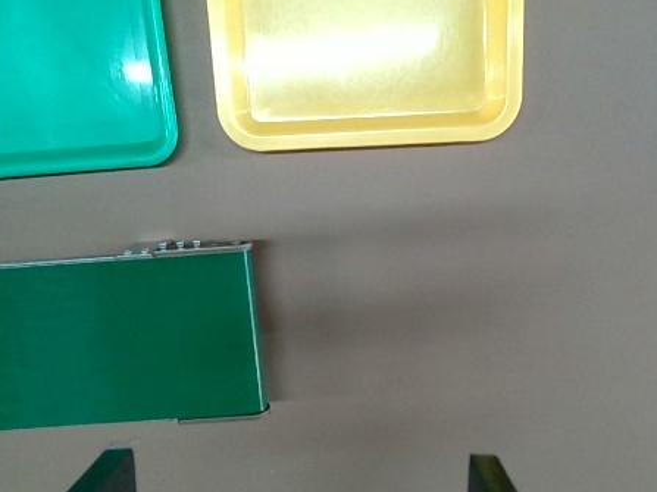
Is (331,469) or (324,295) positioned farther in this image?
(331,469)

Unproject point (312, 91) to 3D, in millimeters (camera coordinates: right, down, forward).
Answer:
(-14, -140, 520)

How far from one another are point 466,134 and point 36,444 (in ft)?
1.77

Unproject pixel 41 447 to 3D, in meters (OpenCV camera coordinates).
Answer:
(-0.303, 0.213, 0.599)

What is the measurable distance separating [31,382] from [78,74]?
0.917 feet

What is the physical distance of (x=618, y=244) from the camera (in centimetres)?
54.6

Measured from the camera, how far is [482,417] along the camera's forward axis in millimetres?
585

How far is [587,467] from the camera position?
59.5 cm

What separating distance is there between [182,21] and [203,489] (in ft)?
1.55

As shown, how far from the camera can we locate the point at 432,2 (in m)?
0.50

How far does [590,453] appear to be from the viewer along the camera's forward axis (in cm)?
59.2

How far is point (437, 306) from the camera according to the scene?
56.0cm

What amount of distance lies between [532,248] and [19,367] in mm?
485

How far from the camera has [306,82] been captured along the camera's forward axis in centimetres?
51.9

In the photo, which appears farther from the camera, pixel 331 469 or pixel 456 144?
pixel 331 469

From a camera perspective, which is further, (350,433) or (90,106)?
(350,433)

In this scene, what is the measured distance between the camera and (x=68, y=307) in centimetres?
49.3
